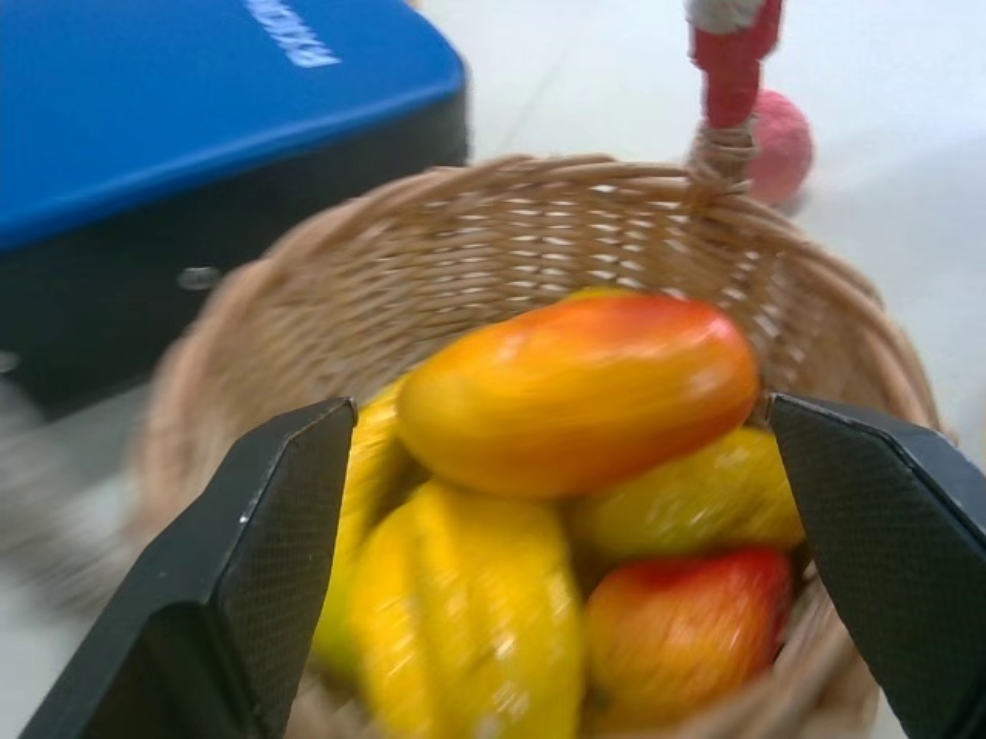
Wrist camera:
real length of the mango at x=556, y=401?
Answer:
3.7 inches
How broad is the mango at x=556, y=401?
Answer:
2.0 inches
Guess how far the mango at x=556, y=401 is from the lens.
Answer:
6.0 inches
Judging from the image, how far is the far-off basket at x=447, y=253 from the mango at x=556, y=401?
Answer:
3.6 inches
